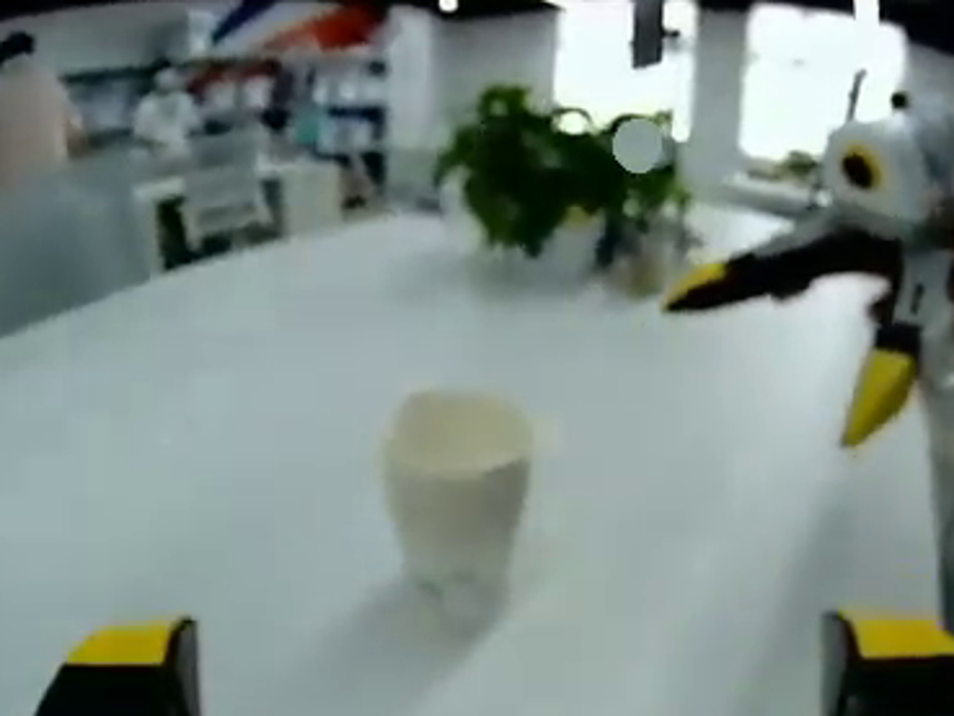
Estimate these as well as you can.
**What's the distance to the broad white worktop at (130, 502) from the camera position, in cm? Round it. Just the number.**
35

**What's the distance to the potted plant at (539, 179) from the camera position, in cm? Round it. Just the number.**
73

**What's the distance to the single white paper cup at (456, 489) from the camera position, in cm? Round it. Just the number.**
24

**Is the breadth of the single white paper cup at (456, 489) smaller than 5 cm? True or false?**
false

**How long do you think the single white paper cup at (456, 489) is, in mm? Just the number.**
104

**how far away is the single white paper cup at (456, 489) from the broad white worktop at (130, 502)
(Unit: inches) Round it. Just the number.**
12

